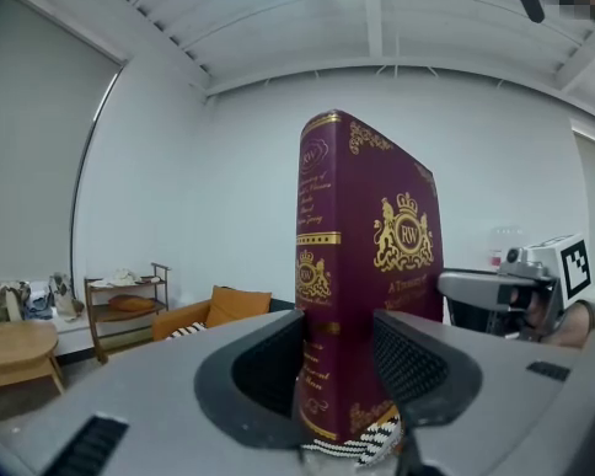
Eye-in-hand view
Pixel x=366, y=97 lies at roughly 1.2 m from the camera.
The depth of pixel x=413, y=84 is 1.1 m.
The range from the camera to pixel x=218, y=282 is 1.8 m.
